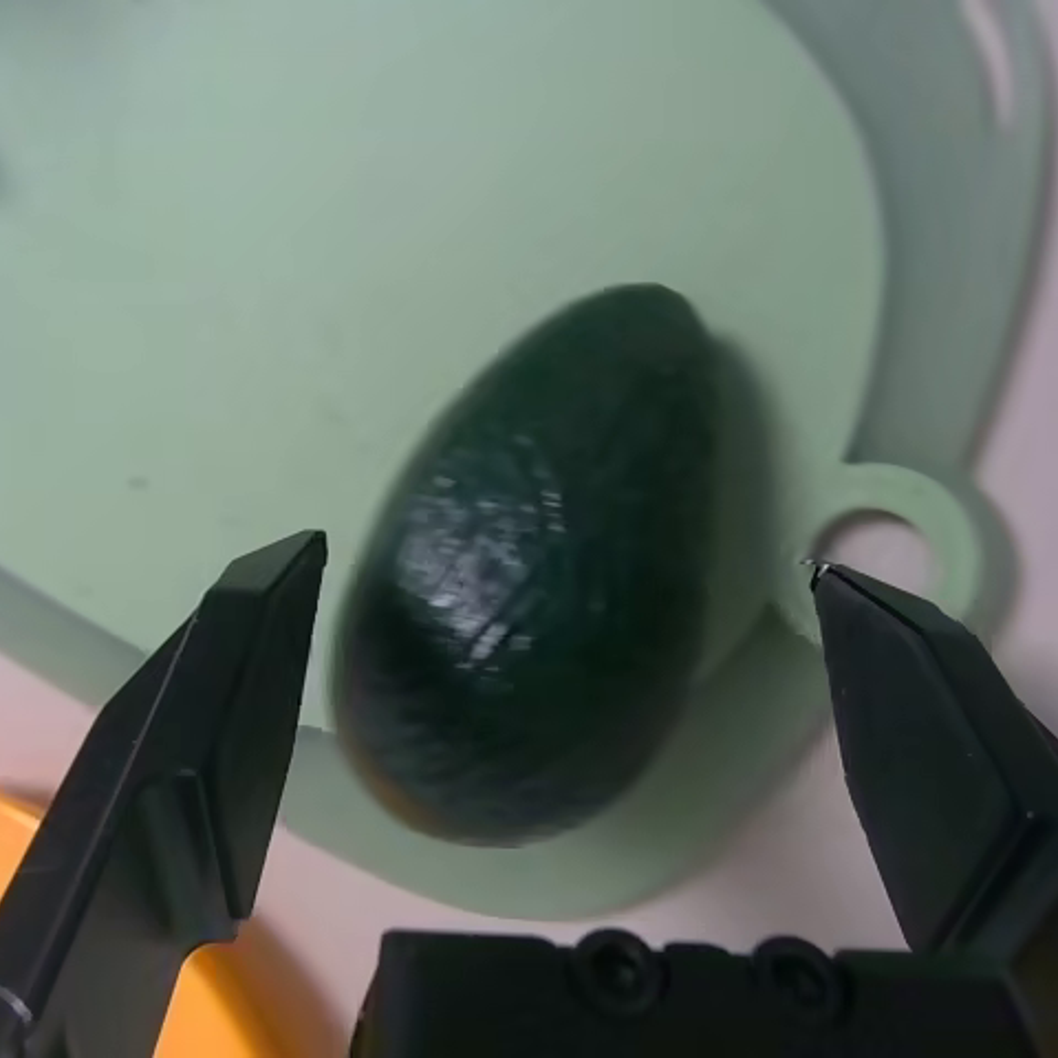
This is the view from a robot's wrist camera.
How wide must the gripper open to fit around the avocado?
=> 0.048 m.
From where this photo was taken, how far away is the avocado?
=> 0.108 m.
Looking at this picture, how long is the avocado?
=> 0.086 m.
